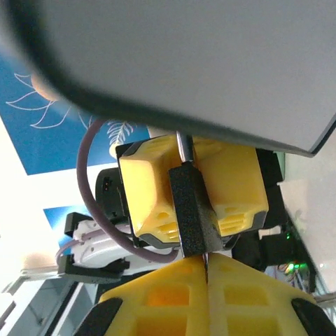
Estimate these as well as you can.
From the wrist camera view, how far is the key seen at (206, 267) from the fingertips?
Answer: 0.016 m
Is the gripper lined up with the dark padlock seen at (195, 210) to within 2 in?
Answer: yes
